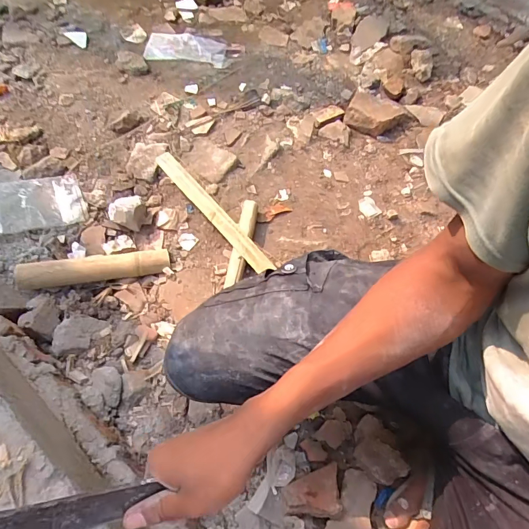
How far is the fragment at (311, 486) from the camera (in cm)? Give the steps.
Edge pixels: (282, 491), (339, 491)
Physical size: about 9.1 cm
Size in pixels = 339 - 282 = 57 px
Focal length: about 380 px
Distance from the camera = focal length * physical size / size in pixels = 380 * 9.1 / 57 = 60.7 cm
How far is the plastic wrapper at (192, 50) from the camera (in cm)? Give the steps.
Edge pixels: (144, 50), (231, 60)
Physical size: about 27.1 cm
Size in pixels = sqrt((231 - 144)^2 + (60 - 50)^2) = 88 px
Distance from the camera = focal length * physical size / size in pixels = 380 * 27.1 / 88 = 117.0 cm
